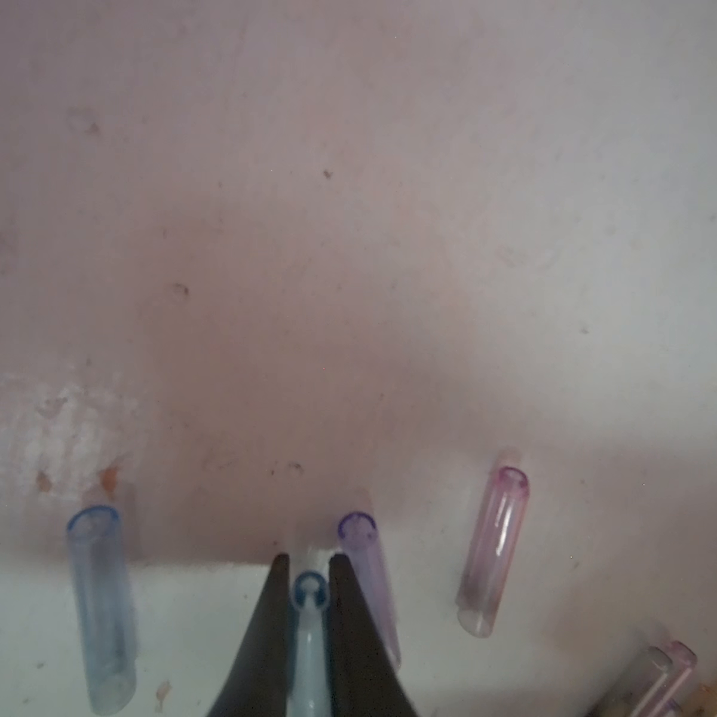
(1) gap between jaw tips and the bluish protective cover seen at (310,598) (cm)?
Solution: Approx. 0.4 cm
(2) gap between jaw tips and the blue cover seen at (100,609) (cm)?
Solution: Approx. 4.9 cm
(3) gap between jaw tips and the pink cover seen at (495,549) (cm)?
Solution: Approx. 5.8 cm
